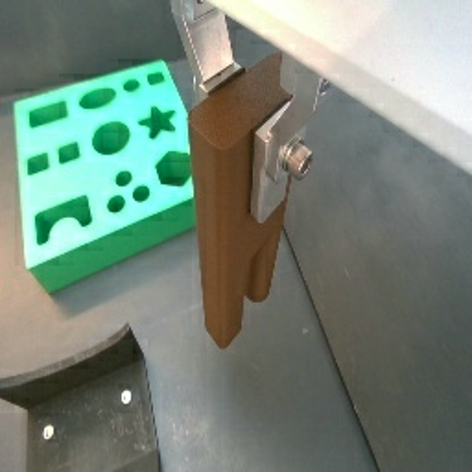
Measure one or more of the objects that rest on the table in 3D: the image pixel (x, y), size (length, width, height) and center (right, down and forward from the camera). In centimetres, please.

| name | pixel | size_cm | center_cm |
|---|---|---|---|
| green shape sorting board | [104, 165] | [23.1, 22.6, 4.9] | [-17.6, -8.2, 40.9] |

